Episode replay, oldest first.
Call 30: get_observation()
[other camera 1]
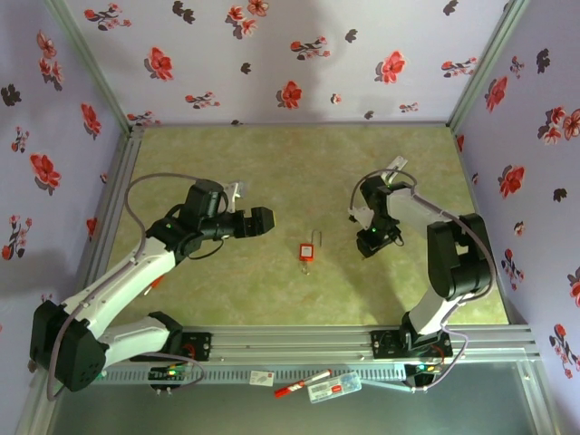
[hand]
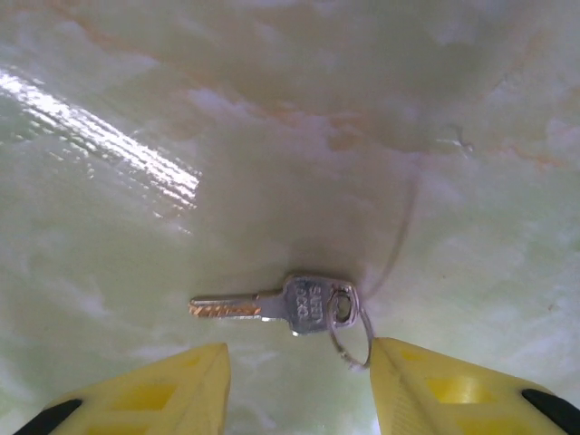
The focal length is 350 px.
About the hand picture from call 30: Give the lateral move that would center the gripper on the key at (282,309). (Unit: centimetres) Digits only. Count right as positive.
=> -0.5
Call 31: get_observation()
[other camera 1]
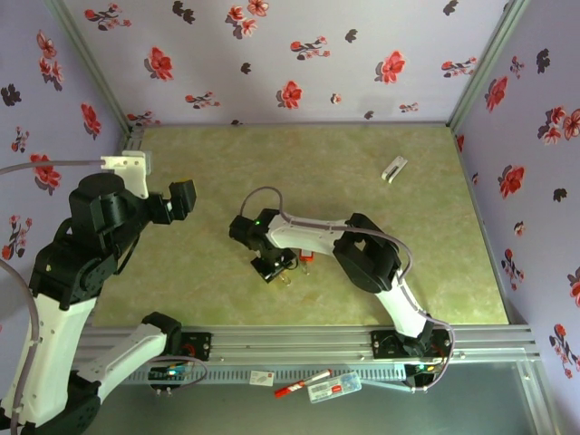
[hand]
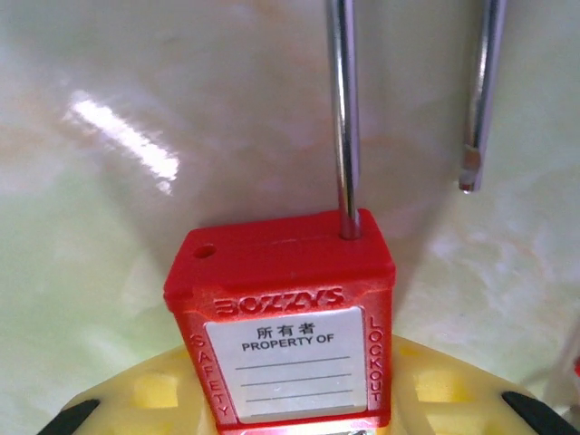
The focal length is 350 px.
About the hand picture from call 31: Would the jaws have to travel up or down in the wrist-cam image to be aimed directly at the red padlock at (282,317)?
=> up
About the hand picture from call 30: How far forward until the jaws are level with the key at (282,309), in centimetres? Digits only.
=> 2.0
